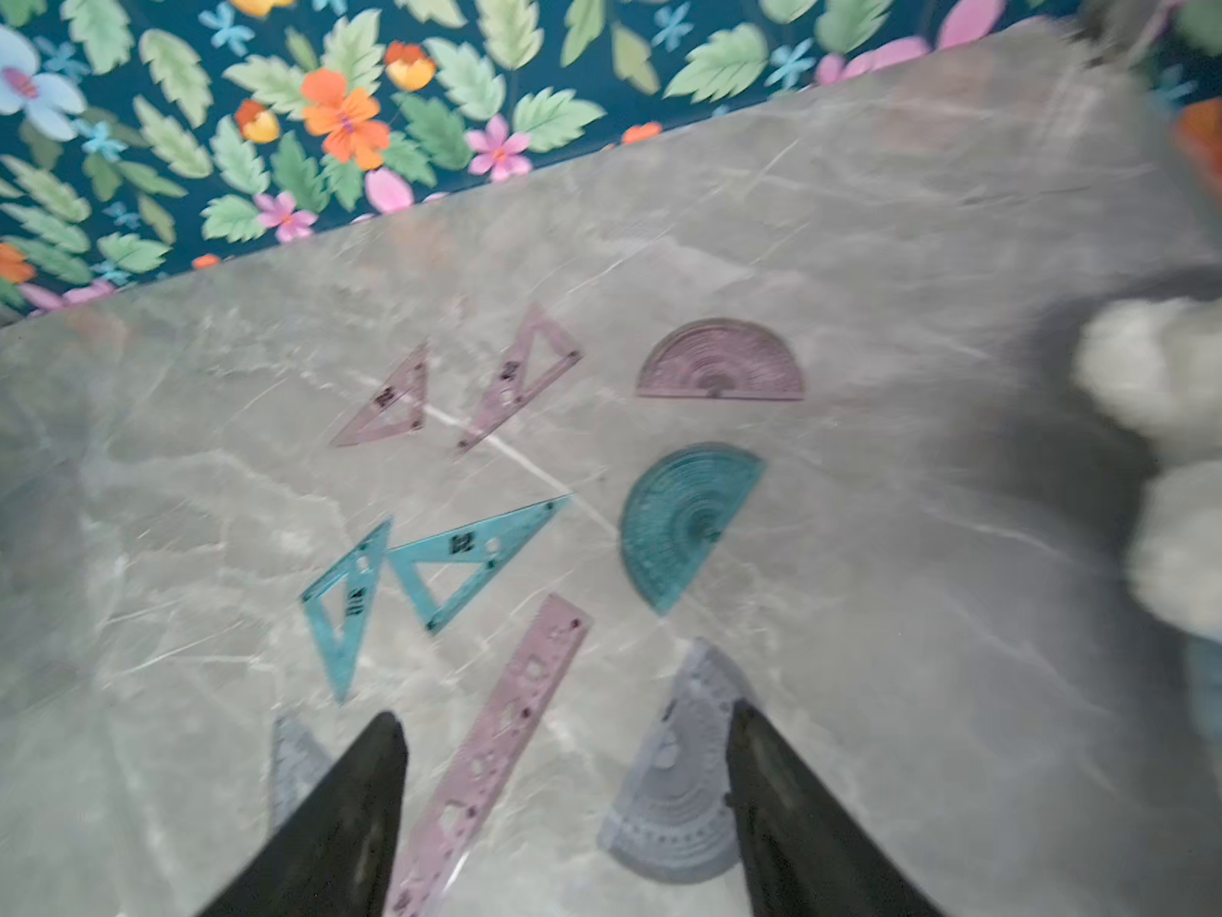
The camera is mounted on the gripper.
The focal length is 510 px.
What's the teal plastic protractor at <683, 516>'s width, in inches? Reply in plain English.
The teal plastic protractor at <683, 516> has a width of 2.2 in.
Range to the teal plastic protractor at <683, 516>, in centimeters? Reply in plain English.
The teal plastic protractor at <683, 516> is at a depth of 29.2 cm.
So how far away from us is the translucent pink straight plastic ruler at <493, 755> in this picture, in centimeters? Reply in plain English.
From the lens, the translucent pink straight plastic ruler at <493, 755> is about 26.7 cm away.
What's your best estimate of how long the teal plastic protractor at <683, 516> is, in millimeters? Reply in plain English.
From one end to the other, the teal plastic protractor at <683, 516> is roughly 92 mm.
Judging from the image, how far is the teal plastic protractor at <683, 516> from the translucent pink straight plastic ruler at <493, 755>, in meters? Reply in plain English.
A string stretched from the teal plastic protractor at <683, 516> to the translucent pink straight plastic ruler at <493, 755> would measure 0.157 m.
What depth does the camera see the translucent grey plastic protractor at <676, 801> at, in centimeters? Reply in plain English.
The camera sees the translucent grey plastic protractor at <676, 801> at a depth of 23.6 cm.
